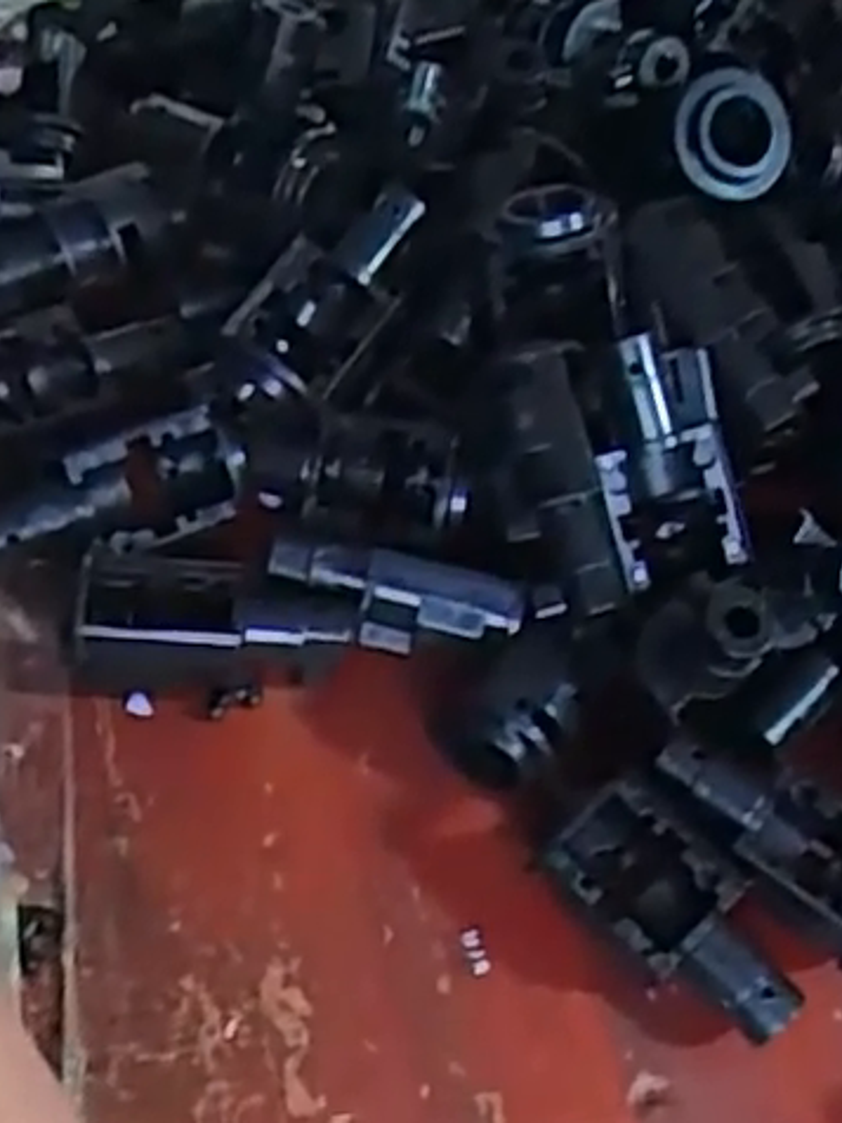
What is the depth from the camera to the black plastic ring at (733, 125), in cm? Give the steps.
Edges: (733, 65), (733, 202)
Physical size parallel to the image plane ≈ 2.9 cm
Apparent size = 202 − 65 = 137 px
Focal length ≈ 1460 px
Depth = focal length × physical size ÷ apparent size = 1460 × 2.9 ÷ 137 = 30.9 cm
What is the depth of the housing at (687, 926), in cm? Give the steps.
Edges: (576, 811), (796, 1014)
Physical size parallel to the image plane ≈ 5.3 cm
Apparent size = √((796 − 576)² + (1014 − 811)²) = 299 px
Depth = focal length × physical size ÷ apparent size = 1460 × 5.3 ÷ 299 = 25.9 cm
